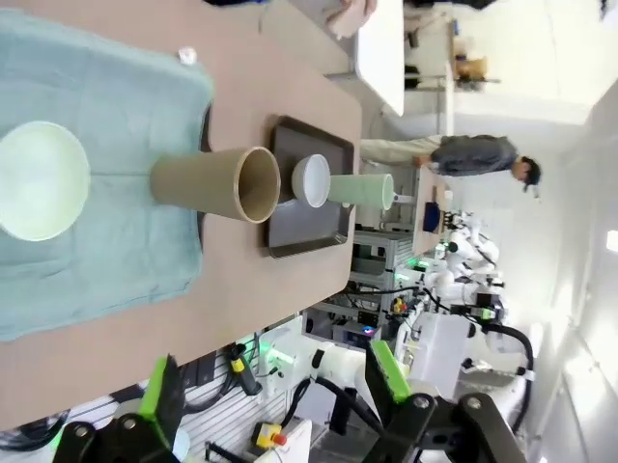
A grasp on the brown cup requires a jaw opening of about 7.2 cm.
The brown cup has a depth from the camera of 36.8 cm.
